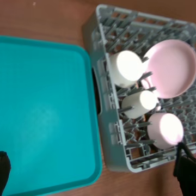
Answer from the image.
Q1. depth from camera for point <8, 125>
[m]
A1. 0.429

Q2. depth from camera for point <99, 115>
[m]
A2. 0.531

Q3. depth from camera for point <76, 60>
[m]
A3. 0.566

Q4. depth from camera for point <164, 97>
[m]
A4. 0.571

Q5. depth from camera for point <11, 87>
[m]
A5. 0.456

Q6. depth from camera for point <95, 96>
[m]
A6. 0.551

